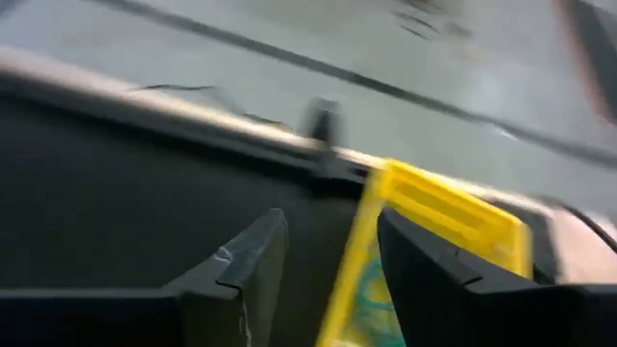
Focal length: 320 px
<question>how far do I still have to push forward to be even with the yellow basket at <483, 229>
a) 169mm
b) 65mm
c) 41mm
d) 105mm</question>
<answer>d</answer>
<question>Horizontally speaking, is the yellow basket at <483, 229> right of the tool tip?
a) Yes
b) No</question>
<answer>a</answer>
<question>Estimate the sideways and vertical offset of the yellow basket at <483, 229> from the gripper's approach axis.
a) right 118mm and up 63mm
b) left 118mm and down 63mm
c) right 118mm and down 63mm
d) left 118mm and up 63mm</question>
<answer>c</answer>
